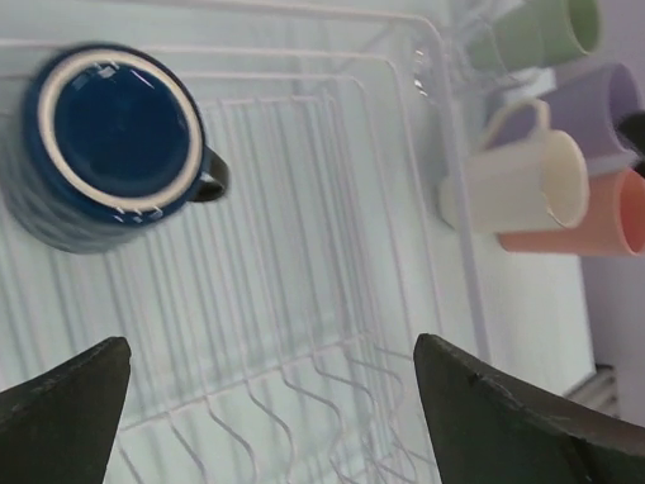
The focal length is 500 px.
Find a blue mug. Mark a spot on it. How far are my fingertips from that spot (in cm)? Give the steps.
Where the fingertips would meet: pixel (270, 346), depth: about 14.9 cm
Blue mug: pixel (113, 156), depth: about 21.2 cm
Forward = object depth - fingertip depth = 21.2 - 14.9 = 6.3 cm
Right of the fingertips: about -6.8 cm
Down from the fingertips: about -7.4 cm
Straight-line distance = sqrt(forward^2 + right^2 + down^2) = sqrt(6.3^2 + (-6.8)^2 + (-7.4)^2) = 11.9 cm
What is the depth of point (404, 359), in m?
0.46
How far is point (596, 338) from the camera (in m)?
0.73
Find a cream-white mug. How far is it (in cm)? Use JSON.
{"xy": [527, 185], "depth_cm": 40.9}
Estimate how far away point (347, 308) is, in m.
0.42
